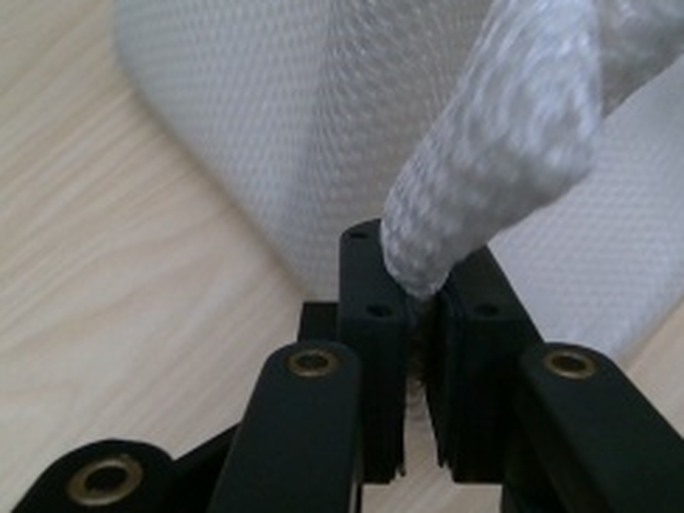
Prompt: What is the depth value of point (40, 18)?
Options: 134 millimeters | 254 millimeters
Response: 254 millimeters

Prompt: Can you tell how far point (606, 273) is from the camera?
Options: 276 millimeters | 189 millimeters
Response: 189 millimeters

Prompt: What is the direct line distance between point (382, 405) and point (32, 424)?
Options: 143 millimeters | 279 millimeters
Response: 143 millimeters

